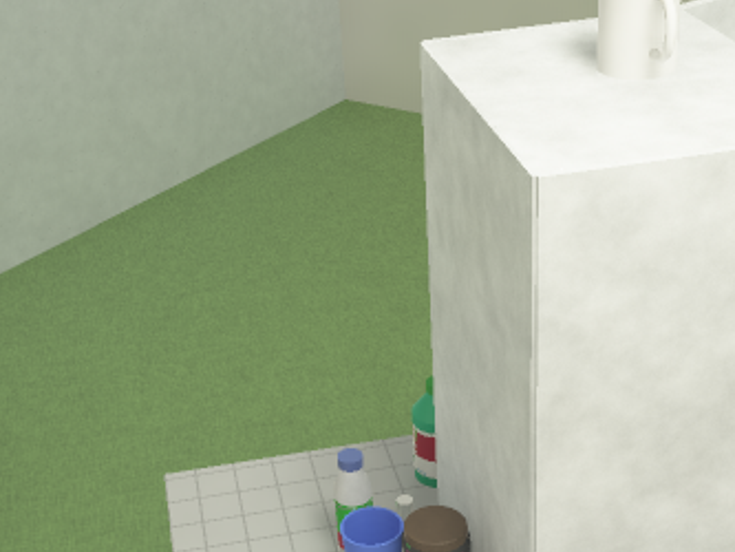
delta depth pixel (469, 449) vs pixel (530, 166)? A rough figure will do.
It's 1 ft deeper.
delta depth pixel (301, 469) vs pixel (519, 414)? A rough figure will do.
It's 2 ft deeper.
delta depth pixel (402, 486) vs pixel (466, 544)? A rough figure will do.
It's 1 ft deeper.
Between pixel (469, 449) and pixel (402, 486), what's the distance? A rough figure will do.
Best guess: 1 ft.
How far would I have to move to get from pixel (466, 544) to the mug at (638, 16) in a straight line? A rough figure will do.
Looks like 2 ft.
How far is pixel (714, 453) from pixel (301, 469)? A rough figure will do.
About 2 ft.
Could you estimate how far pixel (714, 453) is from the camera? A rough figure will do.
Looks like 4 ft.
